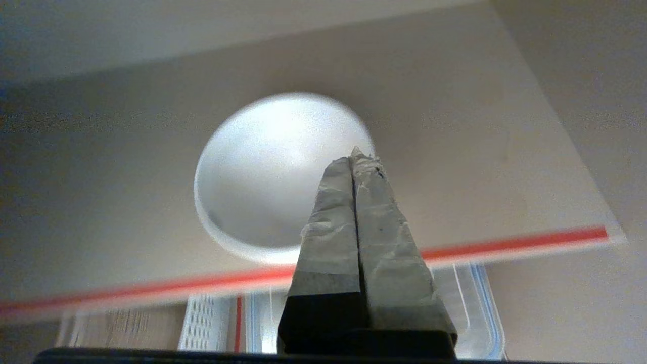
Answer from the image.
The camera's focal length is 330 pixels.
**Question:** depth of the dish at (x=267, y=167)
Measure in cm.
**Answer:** Looks like 25.9 cm.

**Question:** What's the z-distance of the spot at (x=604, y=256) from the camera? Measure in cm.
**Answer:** That's 23.4 cm.

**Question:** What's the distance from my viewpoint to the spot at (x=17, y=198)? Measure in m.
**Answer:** Maybe 0.305 m.

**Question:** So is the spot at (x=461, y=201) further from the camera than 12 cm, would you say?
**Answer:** Yes

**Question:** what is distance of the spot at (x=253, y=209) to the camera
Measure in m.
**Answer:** The spot at (x=253, y=209) sits about 0.231 m away.

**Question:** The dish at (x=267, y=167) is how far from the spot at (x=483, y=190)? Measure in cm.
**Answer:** Roughly 17.2 cm.

